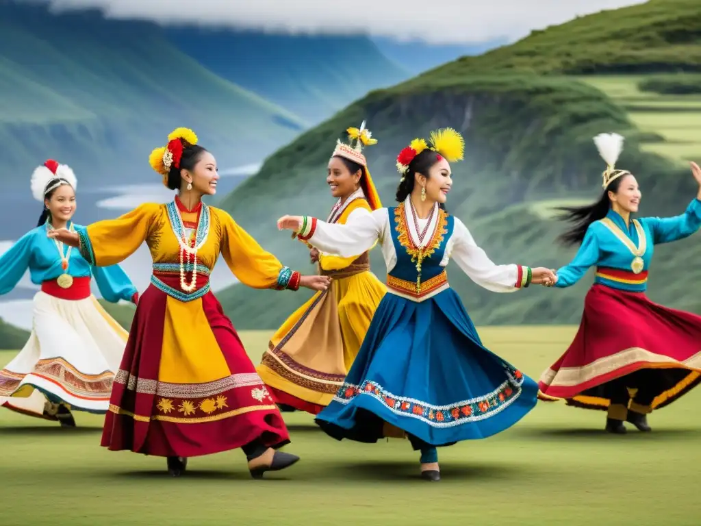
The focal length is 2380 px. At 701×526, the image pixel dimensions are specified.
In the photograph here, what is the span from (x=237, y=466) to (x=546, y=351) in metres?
10.3

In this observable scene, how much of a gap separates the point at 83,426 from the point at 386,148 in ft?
75.3

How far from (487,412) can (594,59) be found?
26.5m

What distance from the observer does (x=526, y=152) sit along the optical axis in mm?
33910

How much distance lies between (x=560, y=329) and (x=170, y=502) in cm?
1807

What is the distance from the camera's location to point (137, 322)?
939cm

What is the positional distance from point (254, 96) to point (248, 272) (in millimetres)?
22434

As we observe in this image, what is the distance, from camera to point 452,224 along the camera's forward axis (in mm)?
9688

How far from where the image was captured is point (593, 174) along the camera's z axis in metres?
32.9

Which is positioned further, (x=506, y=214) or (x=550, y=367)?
(x=506, y=214)

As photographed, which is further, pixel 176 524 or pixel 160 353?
pixel 160 353

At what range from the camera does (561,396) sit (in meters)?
11.8

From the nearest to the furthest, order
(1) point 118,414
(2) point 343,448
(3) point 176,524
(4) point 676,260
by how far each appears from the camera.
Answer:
1. (3) point 176,524
2. (1) point 118,414
3. (2) point 343,448
4. (4) point 676,260

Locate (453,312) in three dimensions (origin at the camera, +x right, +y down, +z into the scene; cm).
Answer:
(41, 20, 950)

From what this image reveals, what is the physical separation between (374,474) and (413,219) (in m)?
1.05

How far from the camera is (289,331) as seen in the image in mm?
12026

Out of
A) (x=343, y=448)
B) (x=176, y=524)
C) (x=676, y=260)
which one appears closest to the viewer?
(x=176, y=524)

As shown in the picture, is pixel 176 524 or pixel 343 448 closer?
pixel 176 524

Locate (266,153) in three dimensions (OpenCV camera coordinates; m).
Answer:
(-1.19, -1.56, 33.80)

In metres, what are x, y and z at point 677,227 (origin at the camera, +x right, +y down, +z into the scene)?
(1.66, -0.18, 12.07)

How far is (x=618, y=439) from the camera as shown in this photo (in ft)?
37.0

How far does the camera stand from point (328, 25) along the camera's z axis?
3183 centimetres

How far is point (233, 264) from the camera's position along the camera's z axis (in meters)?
9.66
